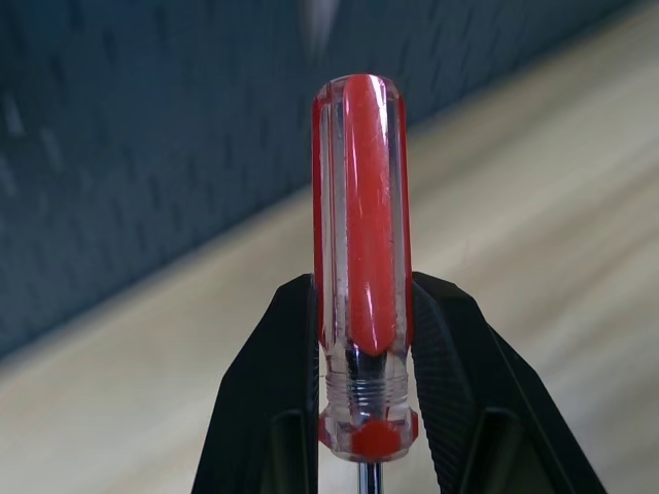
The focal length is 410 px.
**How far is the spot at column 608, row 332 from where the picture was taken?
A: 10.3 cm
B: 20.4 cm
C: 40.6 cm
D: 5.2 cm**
B

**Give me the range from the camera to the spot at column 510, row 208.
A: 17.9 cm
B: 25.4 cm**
B

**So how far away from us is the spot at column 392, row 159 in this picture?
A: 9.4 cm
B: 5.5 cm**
A

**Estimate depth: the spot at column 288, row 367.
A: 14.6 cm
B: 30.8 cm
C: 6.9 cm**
C

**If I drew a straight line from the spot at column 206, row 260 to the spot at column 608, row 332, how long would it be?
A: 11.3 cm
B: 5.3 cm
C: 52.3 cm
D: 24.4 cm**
D

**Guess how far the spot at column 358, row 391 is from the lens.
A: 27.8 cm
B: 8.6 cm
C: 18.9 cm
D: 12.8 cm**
B

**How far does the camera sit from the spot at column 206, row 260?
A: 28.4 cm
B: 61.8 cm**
A

